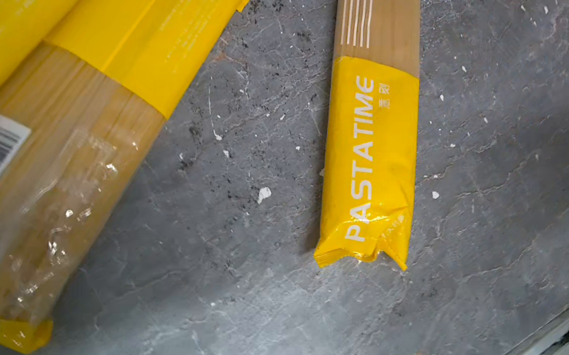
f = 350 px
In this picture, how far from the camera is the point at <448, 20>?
That's 366 mm.
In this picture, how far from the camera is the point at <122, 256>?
That's 233 mm.
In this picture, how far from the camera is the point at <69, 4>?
That's 223 mm.
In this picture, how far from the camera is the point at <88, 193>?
That's 214 mm.
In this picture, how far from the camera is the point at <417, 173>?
That's 309 mm.
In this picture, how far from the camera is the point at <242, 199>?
That's 261 mm.
